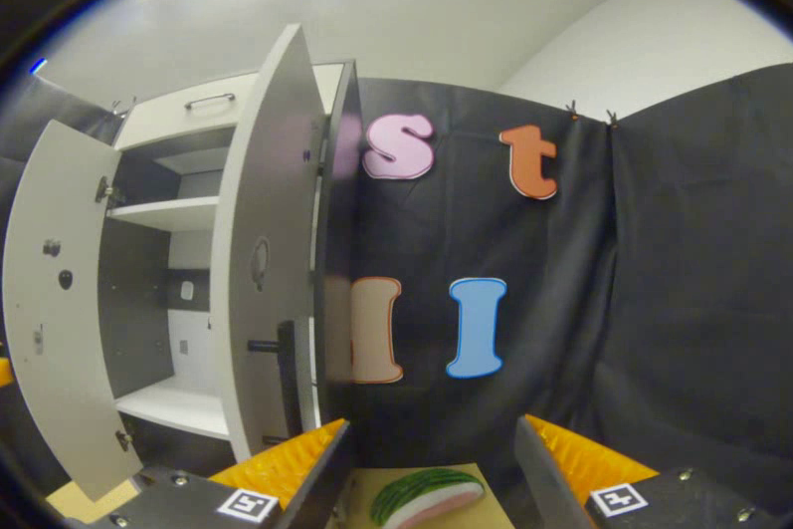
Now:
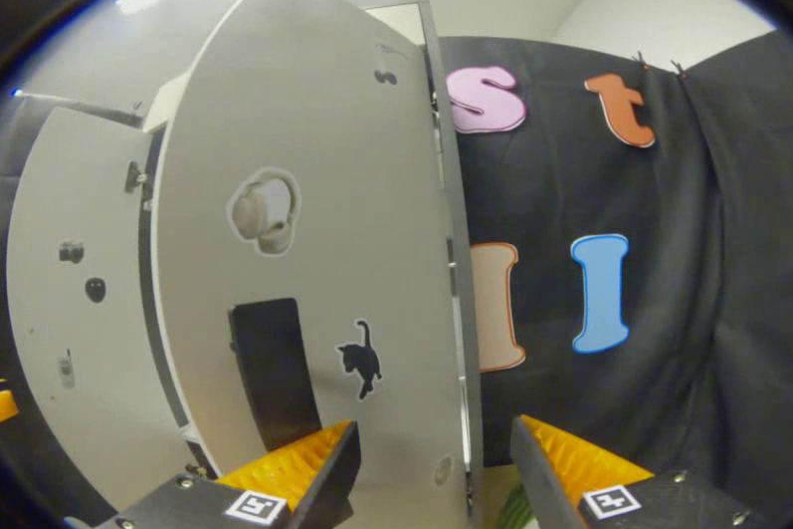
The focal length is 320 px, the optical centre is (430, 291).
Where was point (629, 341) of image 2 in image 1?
[502, 371]
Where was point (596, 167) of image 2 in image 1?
[488, 216]
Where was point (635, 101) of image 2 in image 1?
[547, 153]
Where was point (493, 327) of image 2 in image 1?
[371, 347]
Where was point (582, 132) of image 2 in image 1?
[483, 182]
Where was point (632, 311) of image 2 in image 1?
[506, 345]
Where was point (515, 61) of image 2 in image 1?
[440, 110]
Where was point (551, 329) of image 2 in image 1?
[425, 354]
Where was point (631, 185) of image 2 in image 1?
[521, 233]
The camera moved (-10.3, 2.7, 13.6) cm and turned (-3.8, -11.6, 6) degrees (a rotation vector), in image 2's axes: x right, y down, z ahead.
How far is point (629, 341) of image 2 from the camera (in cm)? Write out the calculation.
Match in image 1: (502, 371)
Lens distortion: too large to triangulate
Depth by eye ≈ 67.6 cm
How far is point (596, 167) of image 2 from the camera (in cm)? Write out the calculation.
Match in image 1: (488, 216)
Lens distortion: too large to triangulate
Depth by eye ≈ 62.9 cm
